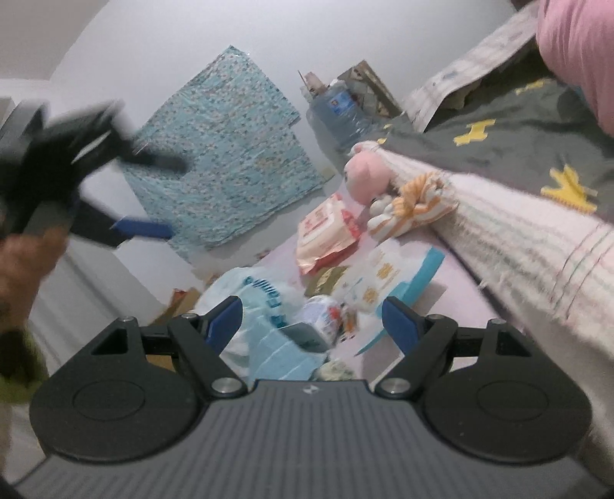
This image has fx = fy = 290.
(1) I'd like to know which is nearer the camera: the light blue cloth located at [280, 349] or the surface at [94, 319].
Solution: The closer one is the light blue cloth located at [280, 349].
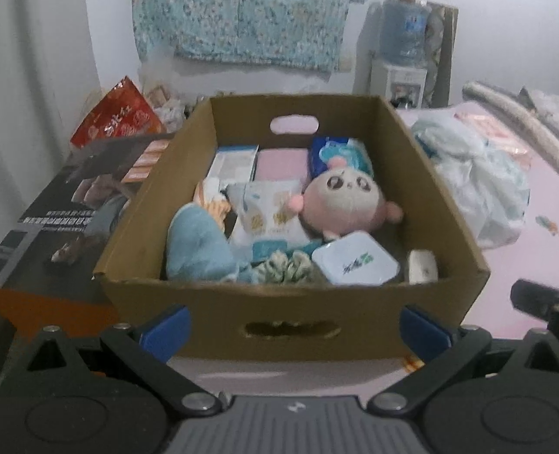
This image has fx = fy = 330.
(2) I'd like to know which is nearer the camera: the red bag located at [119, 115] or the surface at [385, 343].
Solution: The closer one is the surface at [385, 343].
